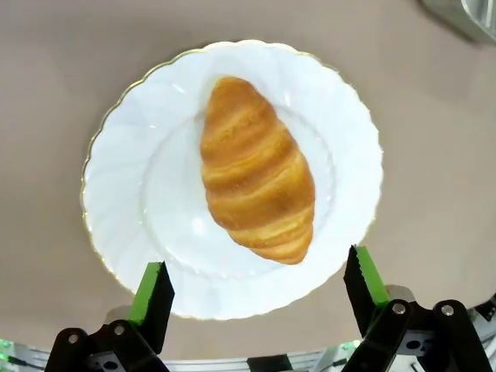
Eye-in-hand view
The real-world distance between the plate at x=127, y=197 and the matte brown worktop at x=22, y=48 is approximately 12.1 centimetres.
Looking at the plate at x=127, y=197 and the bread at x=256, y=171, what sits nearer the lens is the bread.
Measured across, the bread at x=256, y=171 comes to 6.6 centimetres.
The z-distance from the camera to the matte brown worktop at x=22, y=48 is 15.6 centimetres.
